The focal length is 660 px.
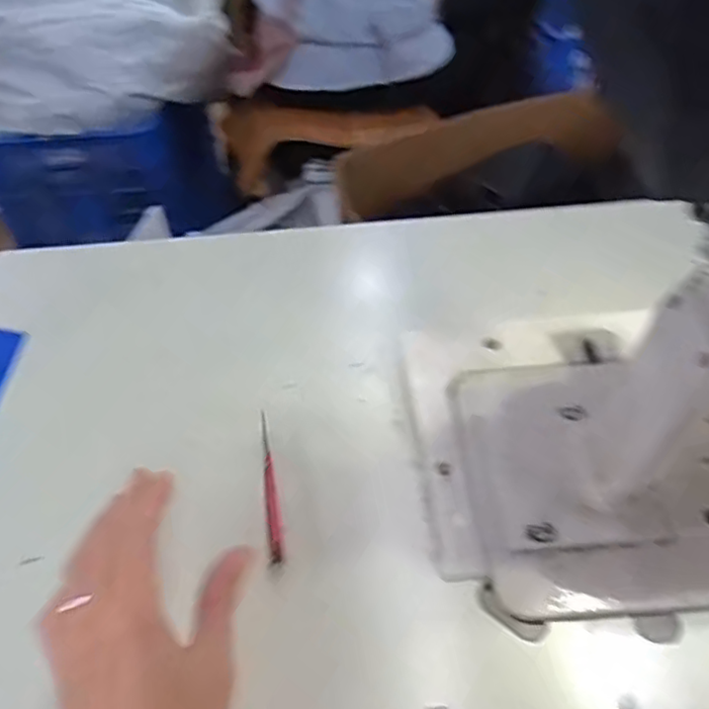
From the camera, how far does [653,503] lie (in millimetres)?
427

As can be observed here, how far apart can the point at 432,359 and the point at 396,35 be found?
844 mm

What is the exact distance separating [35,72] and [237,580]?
114.6cm

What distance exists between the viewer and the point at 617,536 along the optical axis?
1.389 feet

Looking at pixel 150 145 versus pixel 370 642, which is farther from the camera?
pixel 150 145

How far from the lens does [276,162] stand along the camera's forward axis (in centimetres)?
126.7

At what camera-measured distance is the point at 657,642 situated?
0.389 metres

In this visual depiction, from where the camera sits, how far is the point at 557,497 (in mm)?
438

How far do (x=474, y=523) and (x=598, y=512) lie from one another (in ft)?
0.253

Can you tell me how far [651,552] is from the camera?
0.418 meters

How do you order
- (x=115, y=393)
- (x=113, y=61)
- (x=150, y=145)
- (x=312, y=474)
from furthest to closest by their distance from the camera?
(x=150, y=145)
(x=113, y=61)
(x=115, y=393)
(x=312, y=474)

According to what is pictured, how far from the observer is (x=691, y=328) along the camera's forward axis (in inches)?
13.10

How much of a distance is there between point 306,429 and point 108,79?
3.171ft

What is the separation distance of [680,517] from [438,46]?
39.57 inches

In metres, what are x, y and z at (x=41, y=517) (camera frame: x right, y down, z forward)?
(-0.216, 0.112, 0.454)

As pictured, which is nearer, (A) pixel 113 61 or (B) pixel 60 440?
(B) pixel 60 440

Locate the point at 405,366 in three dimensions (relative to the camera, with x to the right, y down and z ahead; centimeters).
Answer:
(4.0, 0.9, 53.2)

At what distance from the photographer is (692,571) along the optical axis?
1.348ft

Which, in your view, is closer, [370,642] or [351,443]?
[370,642]

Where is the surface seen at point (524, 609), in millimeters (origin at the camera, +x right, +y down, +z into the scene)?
(100, 150, 404)

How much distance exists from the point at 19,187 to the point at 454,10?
0.953 meters

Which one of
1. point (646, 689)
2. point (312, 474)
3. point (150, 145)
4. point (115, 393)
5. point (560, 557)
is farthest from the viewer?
point (150, 145)

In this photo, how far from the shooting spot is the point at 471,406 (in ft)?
1.572
